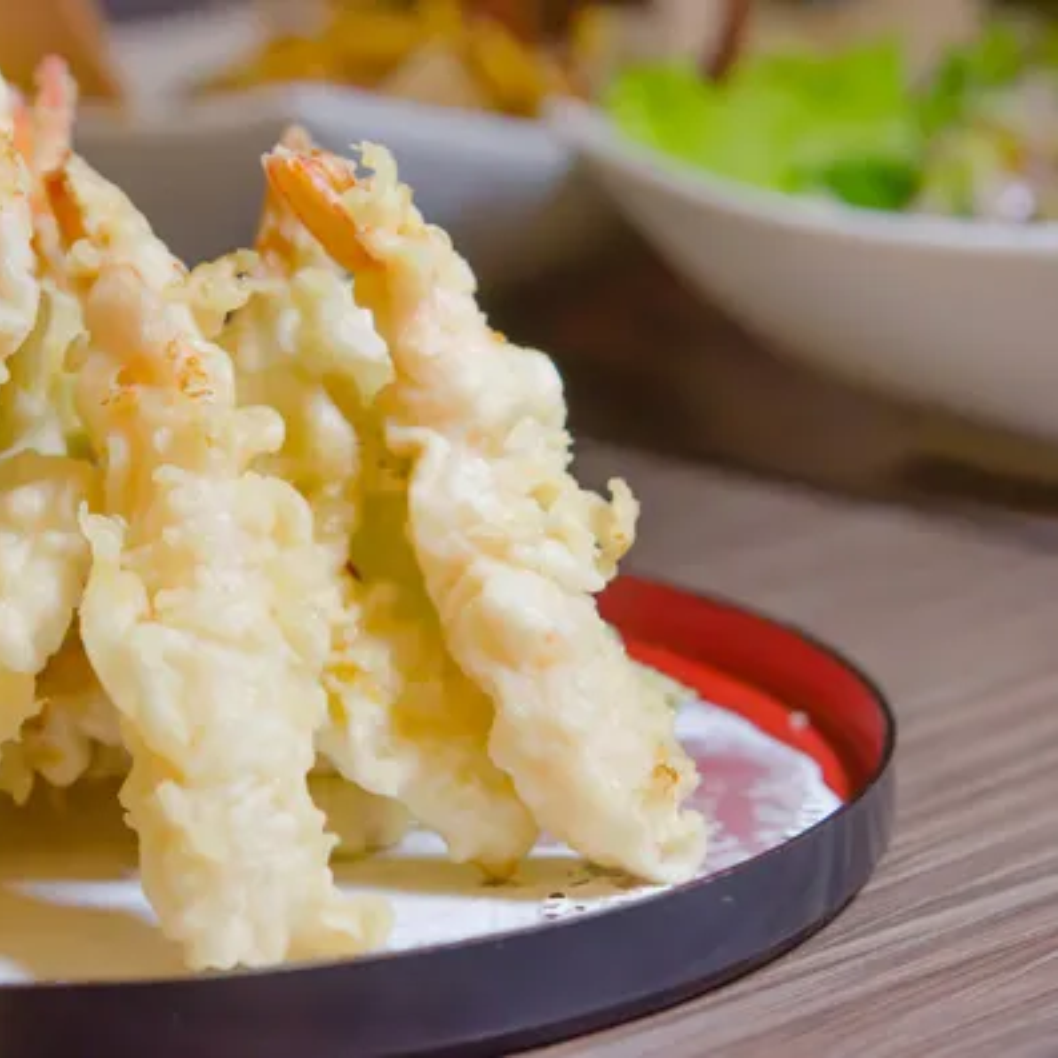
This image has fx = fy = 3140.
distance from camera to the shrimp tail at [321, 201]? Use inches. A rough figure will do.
Its depth is about 19 inches.
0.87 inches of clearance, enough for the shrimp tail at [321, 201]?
Yep.
